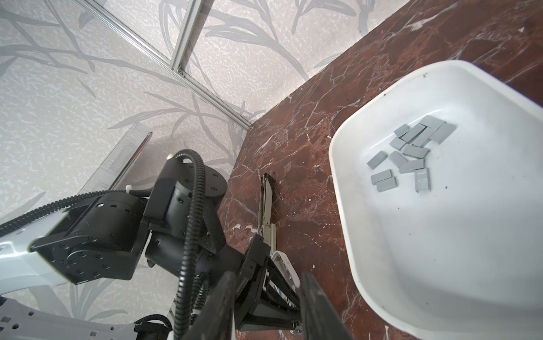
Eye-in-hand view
Operator: How much farther forward along the gripper's axis is the white tray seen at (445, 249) than the fingertips in centimeters? Leave out the unit.
Robot: 7.1
Operator: How far to the side of the end effector does the white tray lie in centimeters?
Robot: right 17.9
